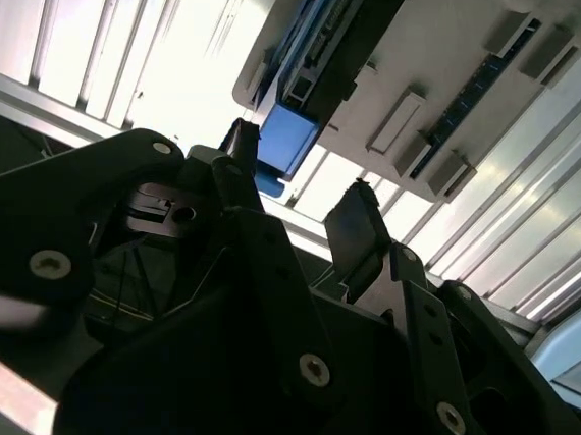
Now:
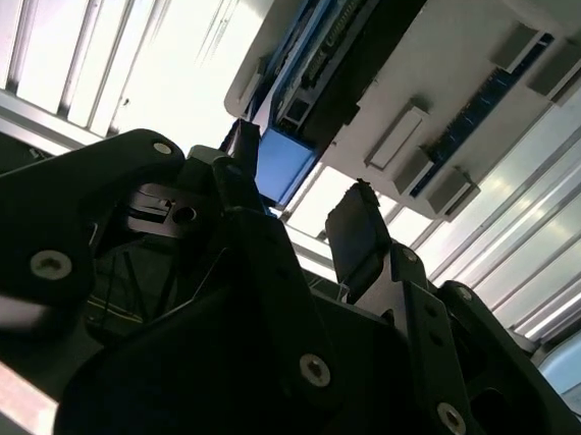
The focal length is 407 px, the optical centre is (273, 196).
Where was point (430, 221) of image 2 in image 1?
[431, 204]
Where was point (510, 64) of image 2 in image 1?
[500, 49]
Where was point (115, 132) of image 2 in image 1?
[129, 125]
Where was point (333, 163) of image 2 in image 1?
[336, 149]
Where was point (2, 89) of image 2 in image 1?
[24, 84]
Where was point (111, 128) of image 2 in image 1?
[126, 120]
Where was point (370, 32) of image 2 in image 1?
[364, 15]
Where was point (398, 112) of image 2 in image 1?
[396, 99]
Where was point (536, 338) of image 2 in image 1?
[537, 319]
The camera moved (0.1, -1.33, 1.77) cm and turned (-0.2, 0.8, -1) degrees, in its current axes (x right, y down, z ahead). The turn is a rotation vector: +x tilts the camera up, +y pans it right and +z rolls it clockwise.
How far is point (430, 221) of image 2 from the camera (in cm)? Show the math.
Same point in image 1: (431, 204)
Lens distortion: small
Without the rotation = (431, 204) rotated by (0.2, -0.8, 1) degrees = (424, 205)
Disparity in y = 205 - 221 = -16 px
Pixels from centre = 205 - 196 = 9 px
Depth = (focal length * move down - pixels from centre * move ahead) / disparity = (407 * (-1.33) - 9 * 1.77) / (-16) = (-541.31 - 15.93) / (-16) = -557.24 / (-16) = 34.8 cm
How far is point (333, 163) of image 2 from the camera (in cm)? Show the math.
Same point in image 1: (336, 149)
Lens distortion: small
Without the rotation = (336, 149) rotated by (0.2, -0.8, 1) degrees = (331, 149)
Disparity in y = 149 - 163 = -14 px
Pixels from centre = 149 - 196 = -47 px
Depth = (focal length * move down - pixels from centre * move ahead) / disparity = (407 * (-1.33) - (-47) * 1.77) / (-14) = (-541.31 - (-83.19)) / (-14) = -458.12 / (-14) = 32.7 cm
